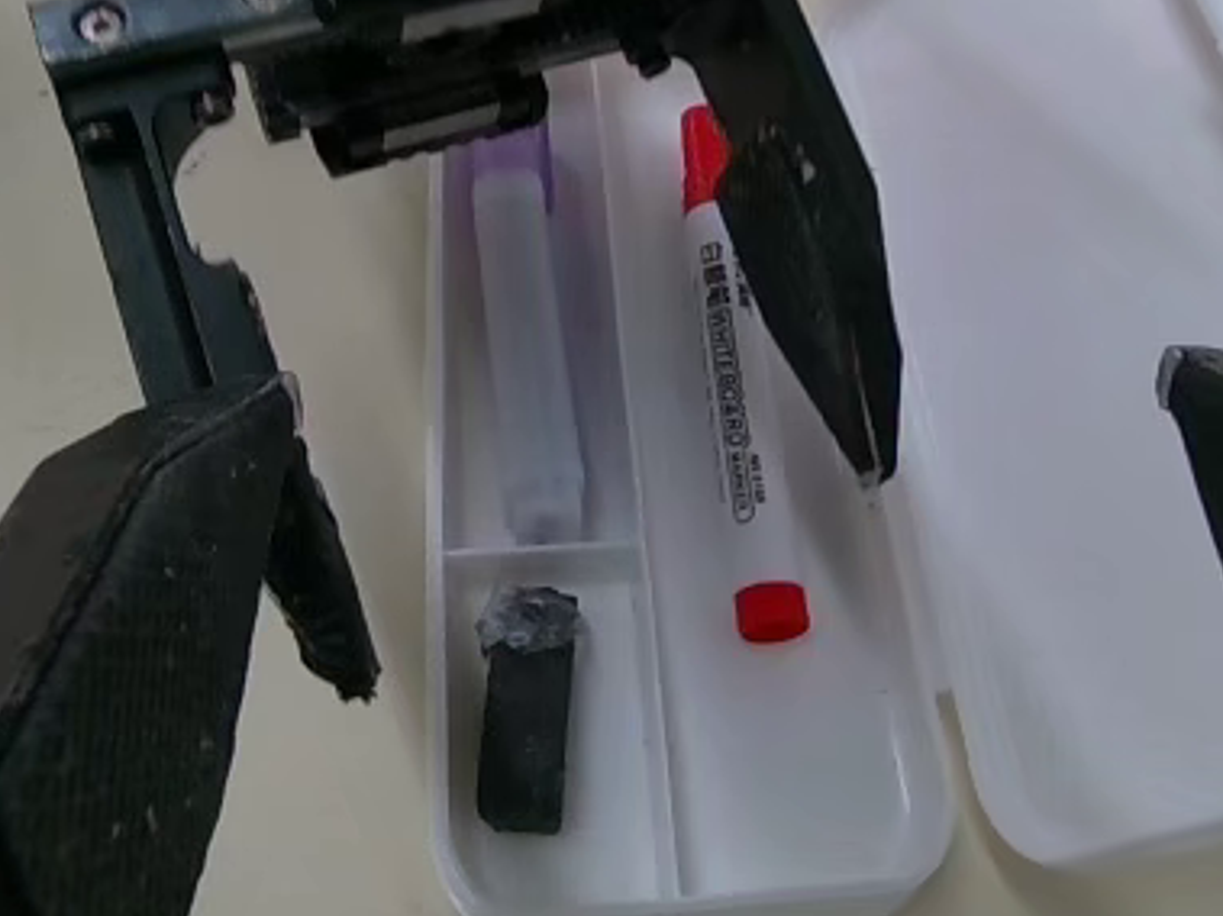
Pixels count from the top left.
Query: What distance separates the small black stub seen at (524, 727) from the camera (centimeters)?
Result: approx. 21.6 centimeters
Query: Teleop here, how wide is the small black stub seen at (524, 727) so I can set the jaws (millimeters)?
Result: approx. 15 millimeters
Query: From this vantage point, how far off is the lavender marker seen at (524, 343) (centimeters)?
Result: approx. 25.5 centimeters
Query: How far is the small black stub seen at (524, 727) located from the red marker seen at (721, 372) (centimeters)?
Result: approx. 8.5 centimeters
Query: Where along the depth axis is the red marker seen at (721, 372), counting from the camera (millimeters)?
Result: approx. 267 millimeters
